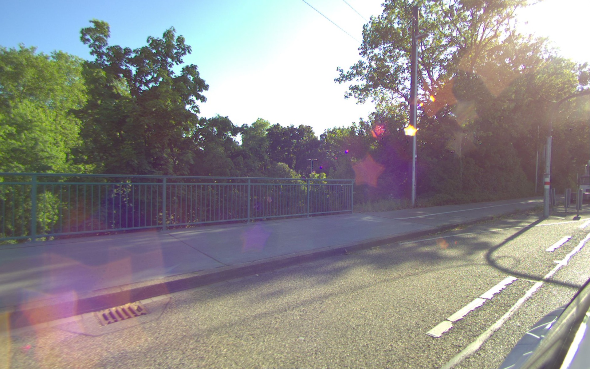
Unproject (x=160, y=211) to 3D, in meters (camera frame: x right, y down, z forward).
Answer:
(-3.92, 0.88, 9.19)

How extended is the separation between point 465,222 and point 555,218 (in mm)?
5223

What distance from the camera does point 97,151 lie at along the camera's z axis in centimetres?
765

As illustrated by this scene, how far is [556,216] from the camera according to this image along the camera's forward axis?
1382 cm

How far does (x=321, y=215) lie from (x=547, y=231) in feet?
23.1

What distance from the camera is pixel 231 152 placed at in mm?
12883

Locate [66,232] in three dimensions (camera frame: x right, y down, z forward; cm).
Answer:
(-540, 118, 733)

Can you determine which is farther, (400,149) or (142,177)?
(400,149)

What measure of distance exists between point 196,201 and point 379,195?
13003mm

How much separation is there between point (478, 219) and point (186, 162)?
11000mm

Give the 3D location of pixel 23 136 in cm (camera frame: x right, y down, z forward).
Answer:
(-2033, -328, 2319)

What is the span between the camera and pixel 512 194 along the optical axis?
2625cm

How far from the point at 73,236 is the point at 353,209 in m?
9.10

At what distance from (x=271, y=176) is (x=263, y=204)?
1064 millimetres

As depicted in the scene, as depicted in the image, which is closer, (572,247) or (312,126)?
(572,247)

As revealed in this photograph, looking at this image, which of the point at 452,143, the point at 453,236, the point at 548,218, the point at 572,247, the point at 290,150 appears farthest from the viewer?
the point at 290,150

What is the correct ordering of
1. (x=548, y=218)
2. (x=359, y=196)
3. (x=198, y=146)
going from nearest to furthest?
(x=198, y=146)
(x=548, y=218)
(x=359, y=196)

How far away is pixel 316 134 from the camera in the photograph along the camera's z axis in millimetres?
61308

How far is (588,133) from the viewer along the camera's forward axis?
164 ft

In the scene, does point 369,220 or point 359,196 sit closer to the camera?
point 369,220

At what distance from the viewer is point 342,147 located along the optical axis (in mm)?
20267

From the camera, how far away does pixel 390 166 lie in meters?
18.7

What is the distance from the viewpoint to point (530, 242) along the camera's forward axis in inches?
304
